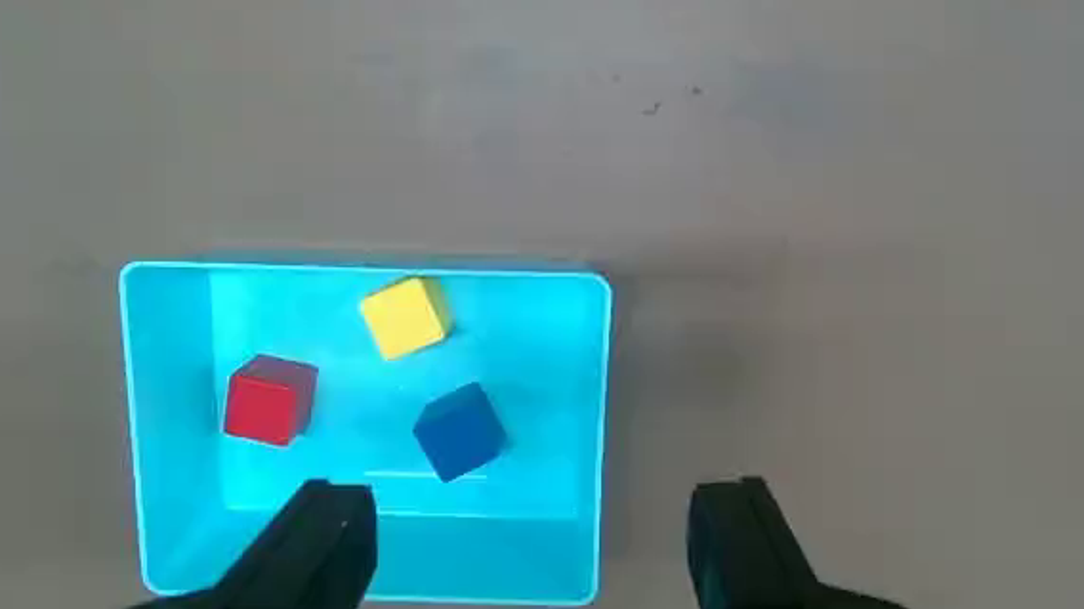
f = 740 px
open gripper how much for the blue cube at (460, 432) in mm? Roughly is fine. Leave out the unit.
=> 58
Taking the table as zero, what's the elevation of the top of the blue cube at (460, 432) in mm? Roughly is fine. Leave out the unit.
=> 56
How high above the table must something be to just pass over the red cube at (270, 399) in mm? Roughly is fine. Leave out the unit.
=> 51
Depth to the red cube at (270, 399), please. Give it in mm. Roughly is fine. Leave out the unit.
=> 543
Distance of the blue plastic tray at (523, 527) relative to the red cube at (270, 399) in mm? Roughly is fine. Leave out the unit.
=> 224
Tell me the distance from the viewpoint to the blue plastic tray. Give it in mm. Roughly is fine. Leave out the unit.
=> 603
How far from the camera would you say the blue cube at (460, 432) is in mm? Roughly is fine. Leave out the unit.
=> 546
